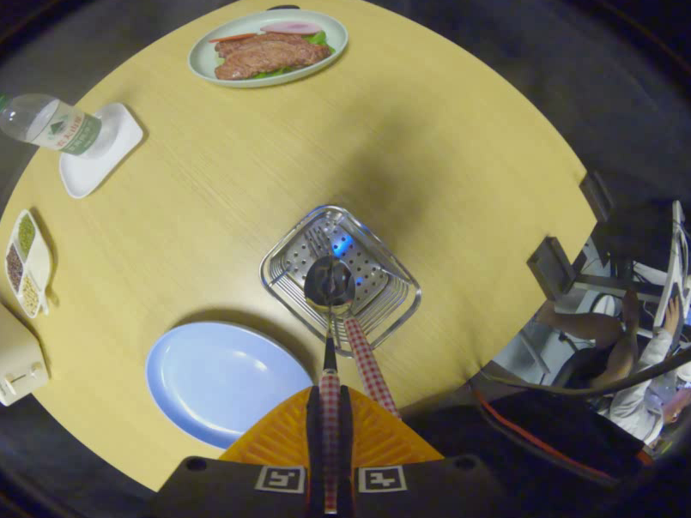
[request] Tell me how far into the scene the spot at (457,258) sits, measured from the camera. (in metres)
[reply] That's 0.298 m.
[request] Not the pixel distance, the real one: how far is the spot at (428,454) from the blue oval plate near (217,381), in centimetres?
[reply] About 28.4 cm, straight-line.
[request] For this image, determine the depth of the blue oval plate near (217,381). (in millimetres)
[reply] About 274 mm from the camera.
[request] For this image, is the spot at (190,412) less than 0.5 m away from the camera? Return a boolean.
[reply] true
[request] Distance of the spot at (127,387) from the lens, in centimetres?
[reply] The spot at (127,387) sits about 26.7 cm away.
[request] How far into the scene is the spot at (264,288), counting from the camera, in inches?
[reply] Maybe 11.2 in.
